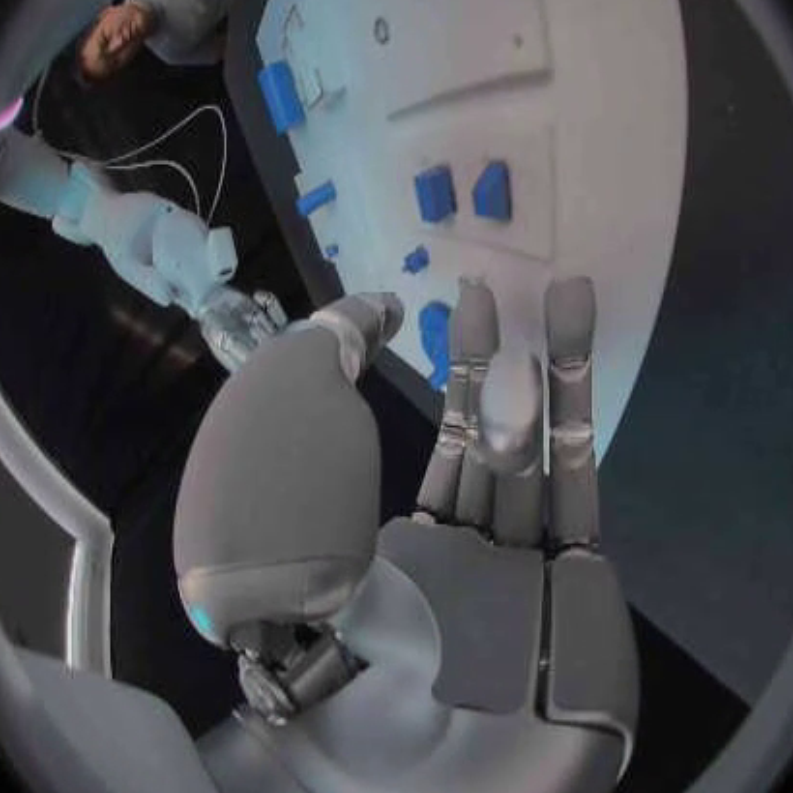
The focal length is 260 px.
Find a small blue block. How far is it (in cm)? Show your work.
Position in the image: (492, 190)
Edges: (489, 163), (493, 219)
Apparent span = √((493 − 489)² + (219 − 163)²) = 56 px
Physical span ≈ 2.2 cm
Distance = focal length × physical span ÷ apparent span = 260 × 2.2 ÷ 56 = 10.2 cm
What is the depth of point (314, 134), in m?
0.222
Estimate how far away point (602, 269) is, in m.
0.094
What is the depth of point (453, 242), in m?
0.165
